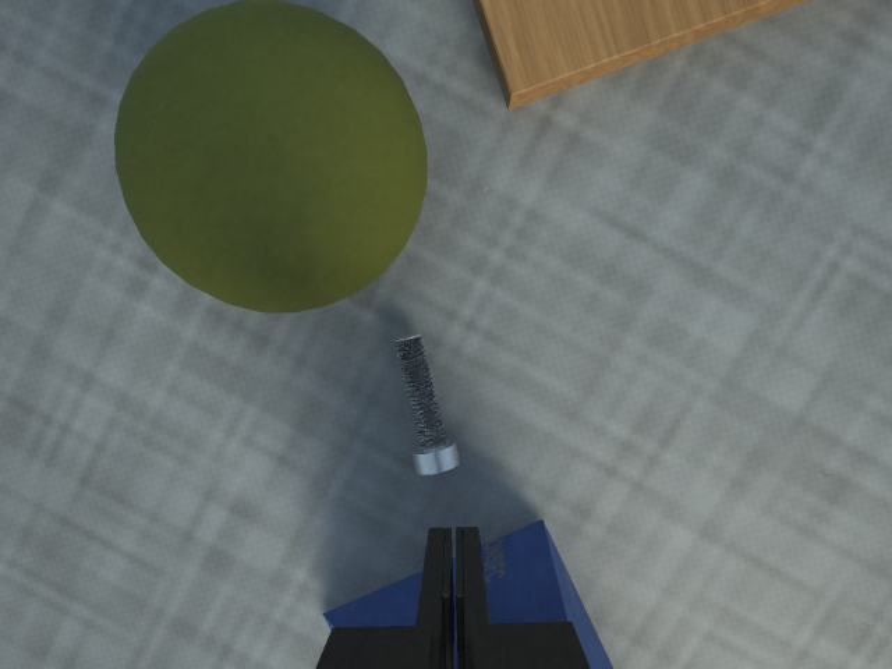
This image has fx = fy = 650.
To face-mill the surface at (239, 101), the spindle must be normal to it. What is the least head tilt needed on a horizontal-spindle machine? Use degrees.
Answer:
80 degrees
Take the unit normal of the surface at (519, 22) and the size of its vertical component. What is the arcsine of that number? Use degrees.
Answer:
90 degrees
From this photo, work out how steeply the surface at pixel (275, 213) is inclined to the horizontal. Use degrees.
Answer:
23 degrees
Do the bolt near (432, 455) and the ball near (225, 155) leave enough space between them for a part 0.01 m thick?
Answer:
yes
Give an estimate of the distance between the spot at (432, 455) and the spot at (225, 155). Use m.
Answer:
0.09 m
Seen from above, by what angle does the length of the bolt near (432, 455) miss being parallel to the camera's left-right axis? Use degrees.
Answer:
77 degrees
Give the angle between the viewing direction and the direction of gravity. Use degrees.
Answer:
7 degrees
